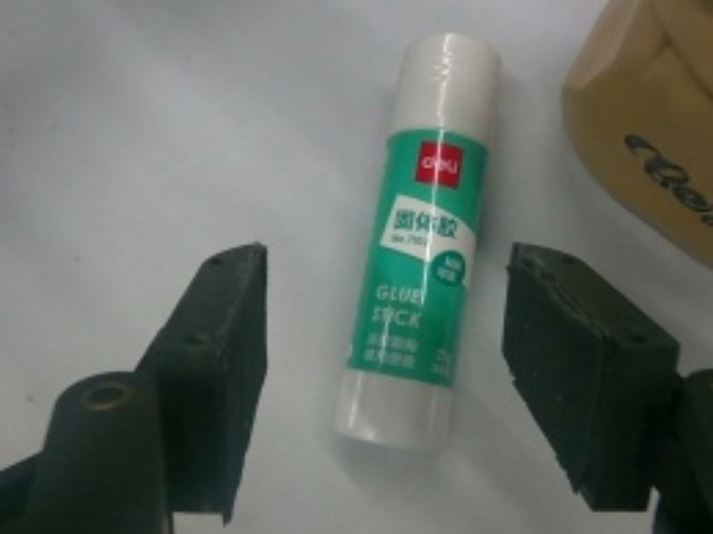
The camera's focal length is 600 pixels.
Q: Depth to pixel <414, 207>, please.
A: 13.4 centimeters.
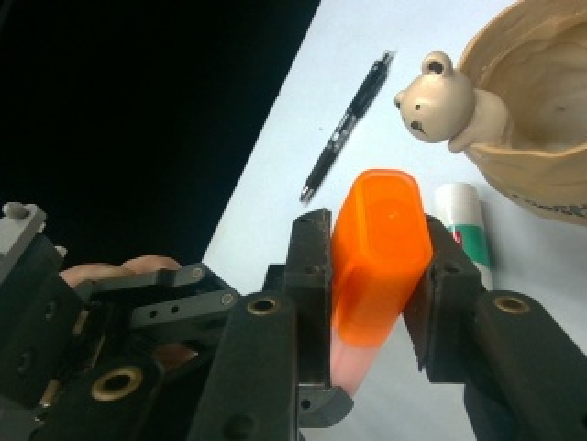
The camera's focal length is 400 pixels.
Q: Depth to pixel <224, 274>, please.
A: 45.6 centimeters.
